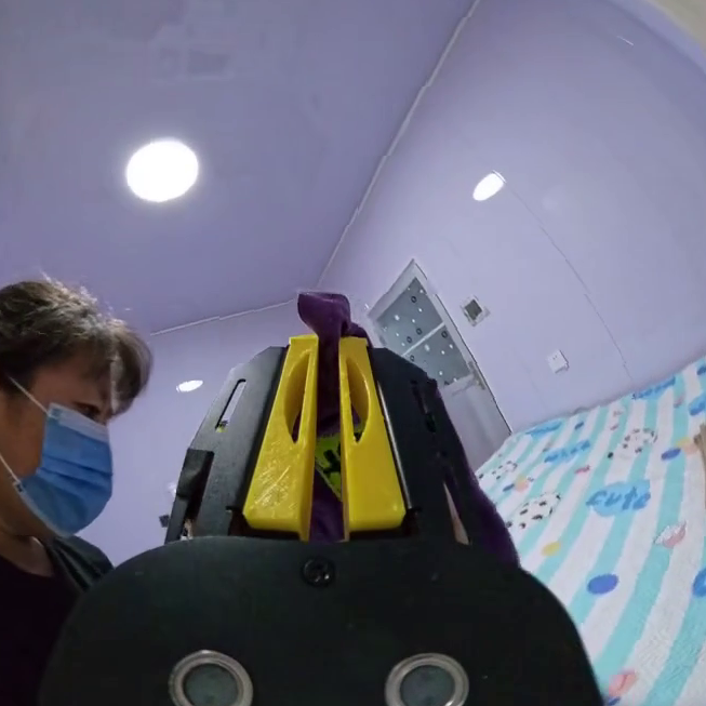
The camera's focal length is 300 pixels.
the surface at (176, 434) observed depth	111 inches
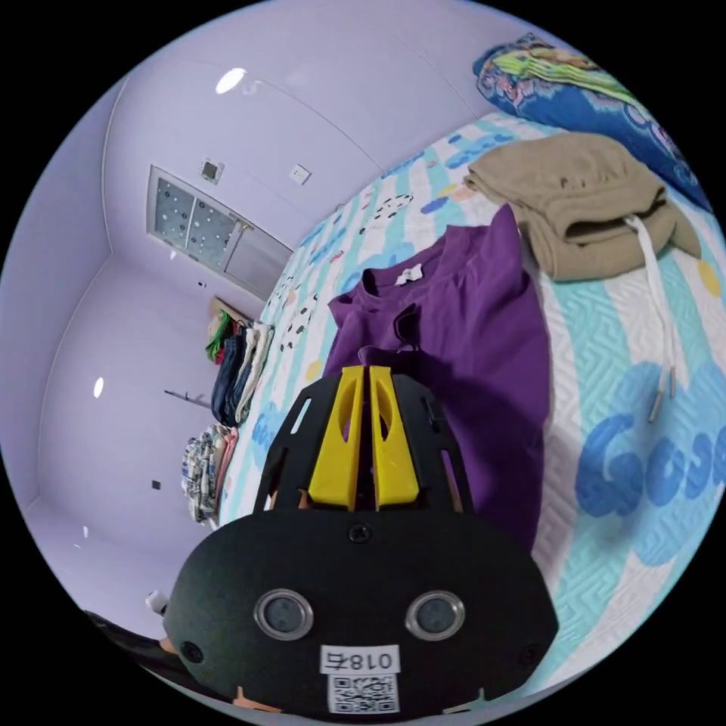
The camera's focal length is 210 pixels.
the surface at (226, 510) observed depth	20 inches
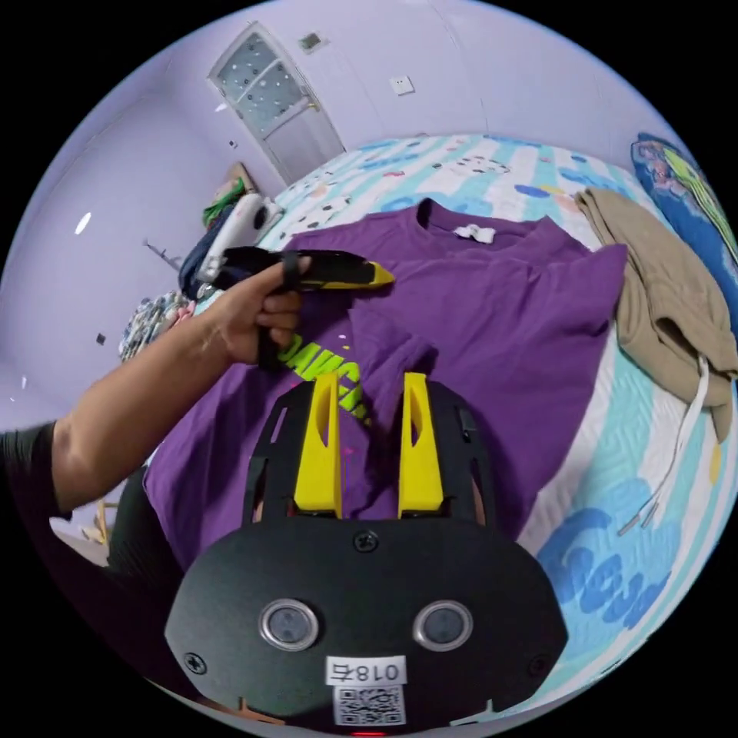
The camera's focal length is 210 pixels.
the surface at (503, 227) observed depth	9 inches
